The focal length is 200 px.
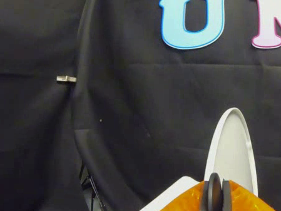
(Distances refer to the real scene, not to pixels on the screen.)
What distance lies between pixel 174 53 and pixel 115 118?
43.4cm

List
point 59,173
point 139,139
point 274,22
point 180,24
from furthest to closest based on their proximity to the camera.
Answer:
point 59,173
point 139,139
point 180,24
point 274,22

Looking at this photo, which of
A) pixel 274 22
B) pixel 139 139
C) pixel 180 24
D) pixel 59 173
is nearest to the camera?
pixel 274 22

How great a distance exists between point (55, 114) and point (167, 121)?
1.962ft

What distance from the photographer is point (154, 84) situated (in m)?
0.826

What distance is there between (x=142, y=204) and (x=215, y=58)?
2.817ft

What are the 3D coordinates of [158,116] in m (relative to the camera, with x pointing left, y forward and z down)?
(-0.071, 0.818, 0.048)

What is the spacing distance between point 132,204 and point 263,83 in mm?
904

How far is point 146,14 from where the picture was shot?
2.836ft

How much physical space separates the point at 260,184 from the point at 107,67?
34.73 inches

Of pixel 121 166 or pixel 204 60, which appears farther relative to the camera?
pixel 121 166

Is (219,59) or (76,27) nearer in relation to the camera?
(219,59)

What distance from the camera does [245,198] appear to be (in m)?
0.101

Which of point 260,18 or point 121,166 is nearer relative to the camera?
point 260,18

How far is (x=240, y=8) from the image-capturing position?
0.624m

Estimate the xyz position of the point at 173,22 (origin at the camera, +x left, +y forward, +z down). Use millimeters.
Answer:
(-111, 782, -392)

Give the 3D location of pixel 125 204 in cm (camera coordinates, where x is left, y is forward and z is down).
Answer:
(12.9, 97.4, 58.4)

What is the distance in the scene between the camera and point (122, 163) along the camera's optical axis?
3.160ft

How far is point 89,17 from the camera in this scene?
1085mm

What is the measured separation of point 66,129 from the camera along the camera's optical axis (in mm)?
1059

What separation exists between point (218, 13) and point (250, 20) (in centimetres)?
13.1

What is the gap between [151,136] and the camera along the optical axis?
847 millimetres

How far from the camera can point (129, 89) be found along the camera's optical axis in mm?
907
